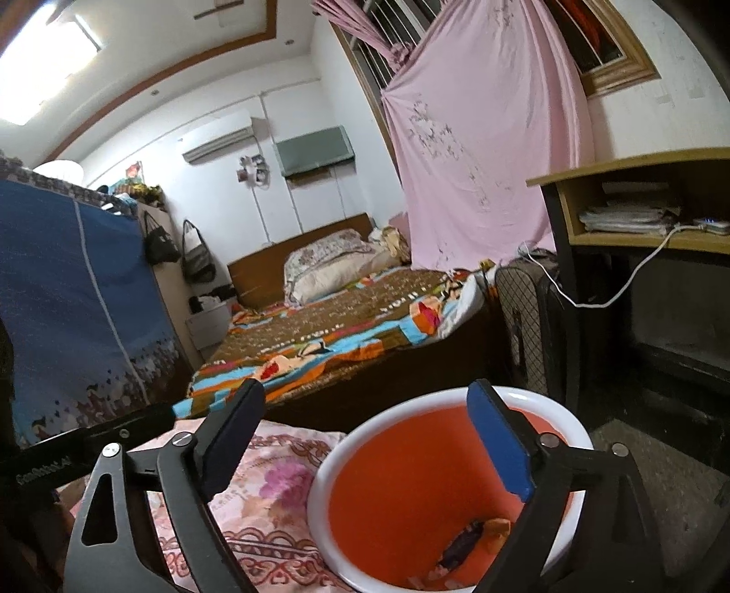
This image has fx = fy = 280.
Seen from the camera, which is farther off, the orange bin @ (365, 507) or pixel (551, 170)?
pixel (551, 170)
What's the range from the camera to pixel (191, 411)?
60.3 cm
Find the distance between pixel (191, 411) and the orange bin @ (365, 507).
56.9 cm
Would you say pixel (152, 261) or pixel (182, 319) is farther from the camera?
pixel (182, 319)
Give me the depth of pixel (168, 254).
173.0 cm
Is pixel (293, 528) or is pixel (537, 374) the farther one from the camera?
pixel (537, 374)
